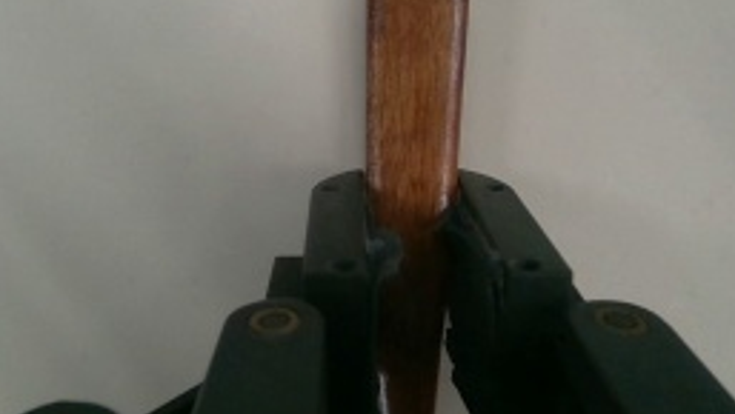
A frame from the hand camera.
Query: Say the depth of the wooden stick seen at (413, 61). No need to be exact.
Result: 9 centimetres.
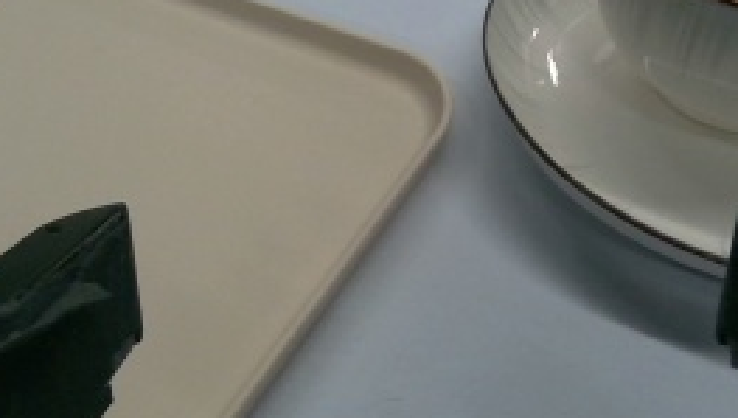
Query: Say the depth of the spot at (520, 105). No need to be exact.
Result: 21 centimetres.
